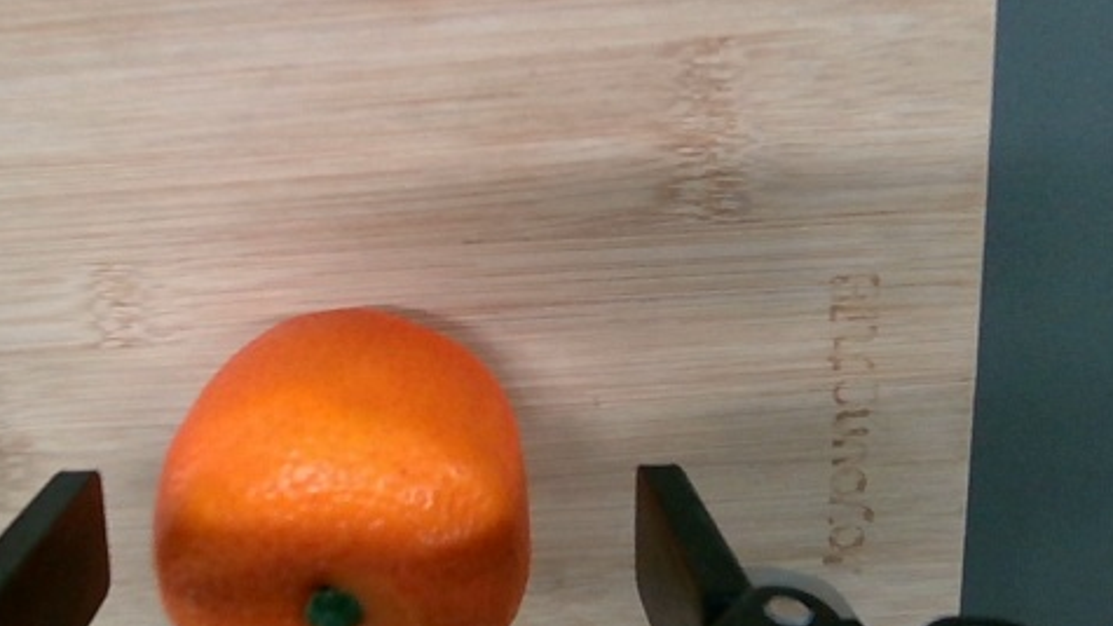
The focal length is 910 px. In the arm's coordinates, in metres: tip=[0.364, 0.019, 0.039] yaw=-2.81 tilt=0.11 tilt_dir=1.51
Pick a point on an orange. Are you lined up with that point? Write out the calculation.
Orange: at (343, 507)
Going straight down, the gripper lands at: (374, 527)
Offset right in the image ≈ -0.003 m
Offset up in the image ≈ 0.017 m
Image right, in the arm's axes = (cos(yaw), sin(yaw)) = (cos(-2.81), sin(-2.81)) = (-0.946, -0.326)
Image up, in the arm's axes = (-sin(yaw), cos(yaw)) = (0.326, -0.946)
Move = offset right × image right + offset up × image up = -0.003 × (-0.946, -0.326) + 0.017 × (0.326, -0.946) = (0.008, -0.015) m
Goal = tip + move = (0.364, 0.019) + (0.008, -0.015) = (0.372, 0.004) m
Distance to move = √(0.008² + (-0.015)²) = 0.017 m
Lined up (within 0.02 m)? 0.017 < 0.02, so yes
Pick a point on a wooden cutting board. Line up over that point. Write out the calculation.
Wooden cutting board: at (636, 120)
Going straight down, the gripper lands at: (374, 527)
Offset right in the image ≈ 0.050 m
Offset up in the image ≈ 0.069 m
Image right, in the arm's axes = (cos(yaw), sin(yaw)) = (cos(-2.81), sin(-2.81)) = (-0.946, -0.326)
Image up, in the arm's axes = (-sin(yaw), cos(yaw)) = (0.326, -0.946)
Move = offset right × image right + offset up × image up = 0.050 × (-0.946, -0.326) + 0.069 × (0.326, -0.946) = (-0.025, -0.082) m
Goal = tip + move = (0.364, 0.019) + (-0.025, -0.082) = (0.339, -0.063) m
Distance to move = √((-0.025)² + (-0.082)²) = 0.086 m
Lined up before moving (within 0.02 m)? 0.086 ≥ 0.02, so no
